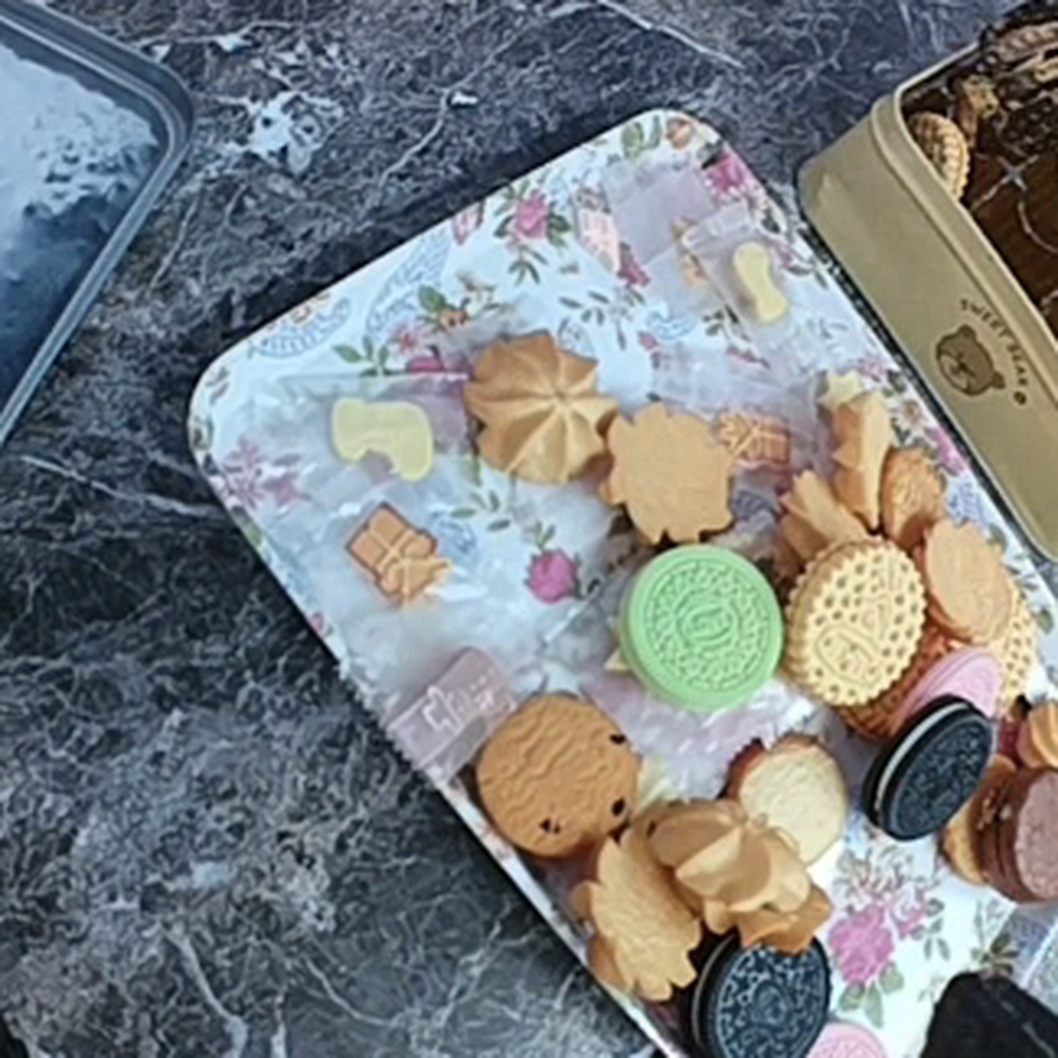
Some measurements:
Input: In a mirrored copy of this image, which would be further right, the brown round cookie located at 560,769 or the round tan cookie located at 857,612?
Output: the brown round cookie
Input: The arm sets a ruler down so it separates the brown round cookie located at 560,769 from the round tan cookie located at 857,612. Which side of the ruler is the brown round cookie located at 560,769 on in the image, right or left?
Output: left
